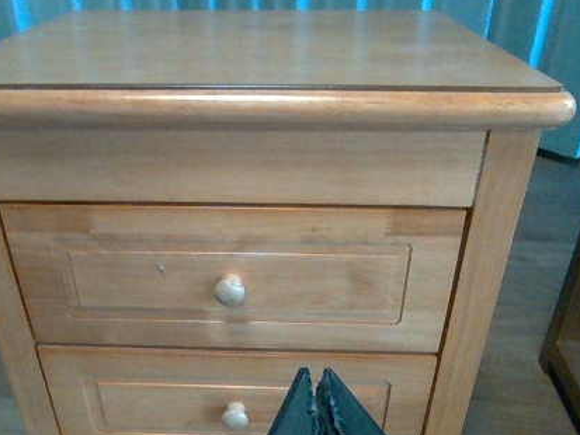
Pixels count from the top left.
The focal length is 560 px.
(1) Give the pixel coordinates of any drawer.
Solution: (229, 281)
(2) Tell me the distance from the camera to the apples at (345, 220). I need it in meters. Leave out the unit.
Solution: not in view
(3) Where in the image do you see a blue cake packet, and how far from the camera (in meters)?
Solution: no blue cake packet in this image
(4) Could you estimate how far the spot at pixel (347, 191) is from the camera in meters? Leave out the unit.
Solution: 0.427
